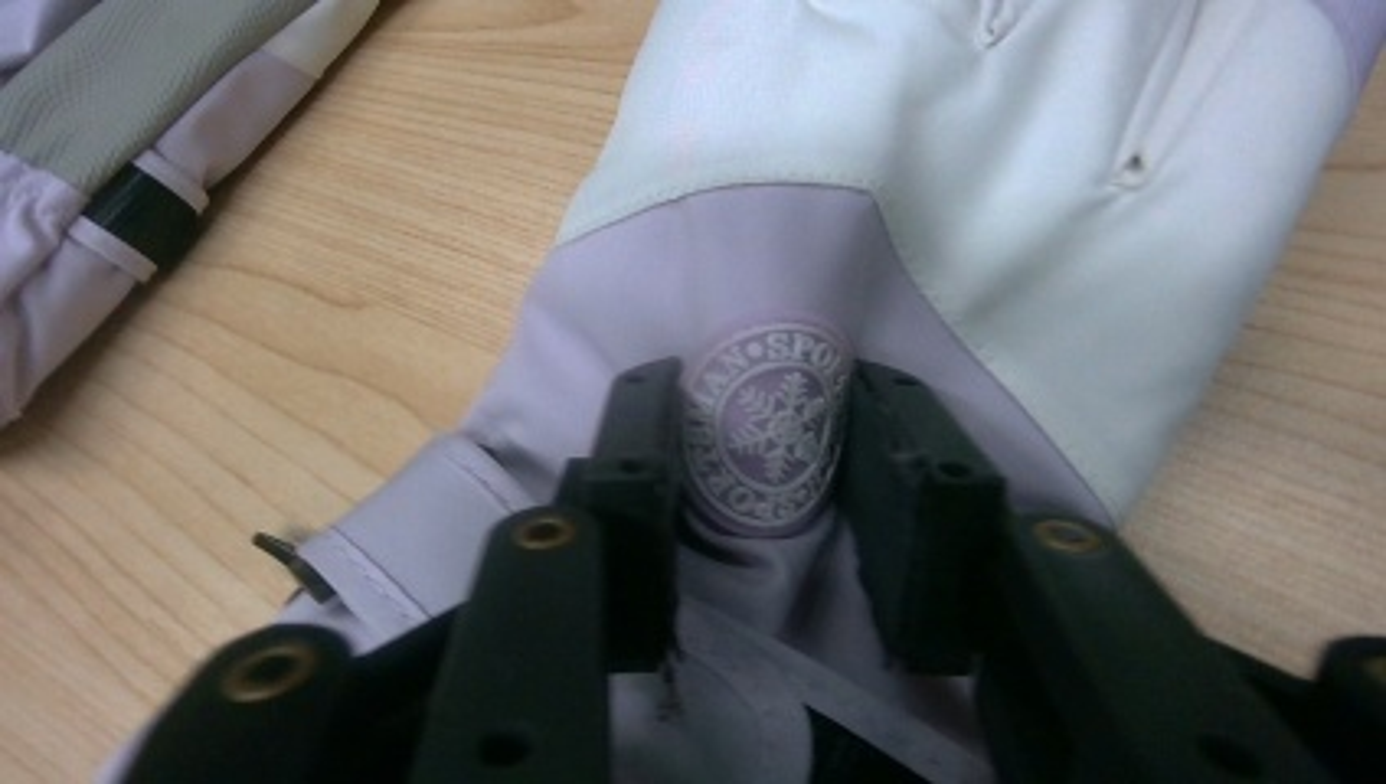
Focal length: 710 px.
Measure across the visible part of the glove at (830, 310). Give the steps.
Actual size ~ 8.8 cm
Edges: (593, 176), (1139, 485)
Apparent size = sqrt((1139 - 593)**2 + (485 - 176)**2) = 627 px
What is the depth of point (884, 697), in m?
0.081
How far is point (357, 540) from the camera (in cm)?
8.8
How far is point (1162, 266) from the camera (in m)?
0.088
